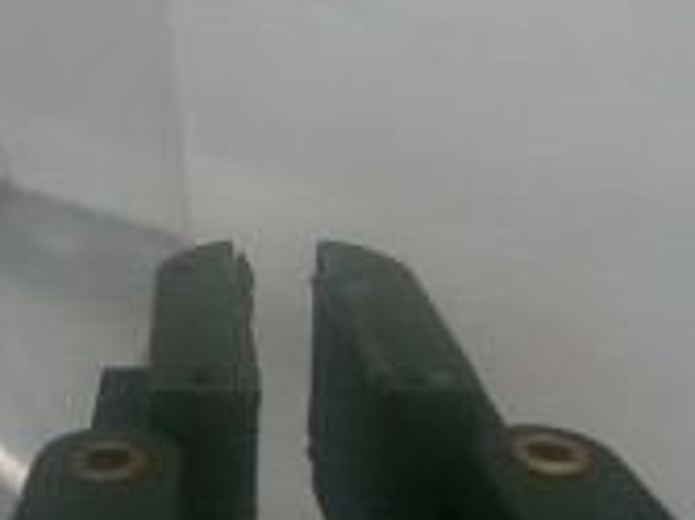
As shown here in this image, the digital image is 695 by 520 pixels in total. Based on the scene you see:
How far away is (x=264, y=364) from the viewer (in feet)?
0.502

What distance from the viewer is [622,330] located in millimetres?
163

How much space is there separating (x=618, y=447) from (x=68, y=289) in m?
0.097

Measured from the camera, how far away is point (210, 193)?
17.6cm

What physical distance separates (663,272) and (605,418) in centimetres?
3.3

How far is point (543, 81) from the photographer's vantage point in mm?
198

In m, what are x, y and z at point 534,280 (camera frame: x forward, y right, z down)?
(0.168, 0.033, 0.004)

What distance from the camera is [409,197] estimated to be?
178 millimetres

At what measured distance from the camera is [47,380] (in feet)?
0.482

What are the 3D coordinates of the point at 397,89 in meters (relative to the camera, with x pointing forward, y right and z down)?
(0.195, 0.009, -0.035)

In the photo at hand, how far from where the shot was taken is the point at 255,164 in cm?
18.1

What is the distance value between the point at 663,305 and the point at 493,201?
35mm

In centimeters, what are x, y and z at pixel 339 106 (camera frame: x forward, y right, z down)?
(19.2, -0.2, -3.1)

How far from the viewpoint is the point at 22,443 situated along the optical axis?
0.461 ft

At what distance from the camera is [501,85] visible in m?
0.197
